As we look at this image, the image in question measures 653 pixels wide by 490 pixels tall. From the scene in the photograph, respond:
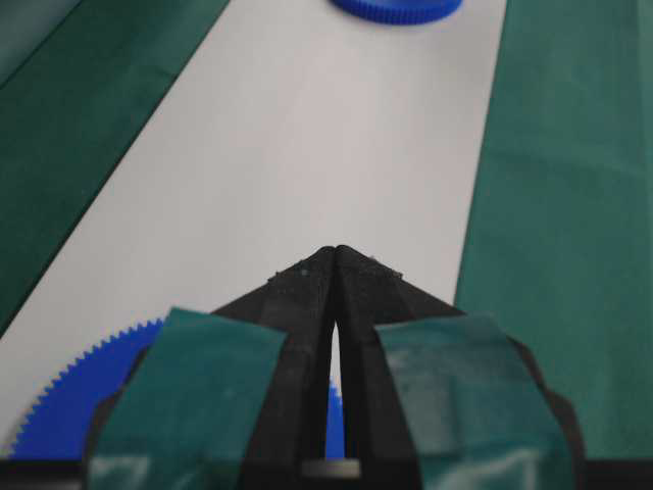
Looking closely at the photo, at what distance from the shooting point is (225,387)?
2.92 inches

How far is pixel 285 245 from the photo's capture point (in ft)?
1.144

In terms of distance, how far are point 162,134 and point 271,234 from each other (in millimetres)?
104

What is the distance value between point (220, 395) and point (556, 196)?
35.4 cm

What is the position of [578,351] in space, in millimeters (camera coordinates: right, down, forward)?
(132, 56, 323)

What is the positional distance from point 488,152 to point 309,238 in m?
0.136

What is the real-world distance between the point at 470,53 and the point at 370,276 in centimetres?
39.9

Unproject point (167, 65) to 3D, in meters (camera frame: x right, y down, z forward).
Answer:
(-0.101, -0.120, 0.446)

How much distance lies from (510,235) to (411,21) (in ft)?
0.677

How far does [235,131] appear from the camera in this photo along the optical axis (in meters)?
0.404

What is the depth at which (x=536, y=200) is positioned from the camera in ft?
1.262

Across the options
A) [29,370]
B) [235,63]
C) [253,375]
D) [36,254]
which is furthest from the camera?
[235,63]

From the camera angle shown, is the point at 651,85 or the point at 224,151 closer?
the point at 224,151

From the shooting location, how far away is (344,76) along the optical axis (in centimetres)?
44.7

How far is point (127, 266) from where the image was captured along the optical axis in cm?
33.4

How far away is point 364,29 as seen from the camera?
48.6cm

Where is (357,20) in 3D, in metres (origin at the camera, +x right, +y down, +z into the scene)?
(0.033, -0.166, 0.491)

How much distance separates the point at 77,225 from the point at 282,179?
0.385 ft

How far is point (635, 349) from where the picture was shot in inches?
12.80

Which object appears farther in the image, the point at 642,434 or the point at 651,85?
the point at 651,85

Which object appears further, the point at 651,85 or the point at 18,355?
the point at 651,85

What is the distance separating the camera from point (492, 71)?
18.16 inches

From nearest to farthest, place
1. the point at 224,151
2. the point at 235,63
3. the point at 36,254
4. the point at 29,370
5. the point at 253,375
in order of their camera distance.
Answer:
the point at 253,375, the point at 29,370, the point at 36,254, the point at 224,151, the point at 235,63
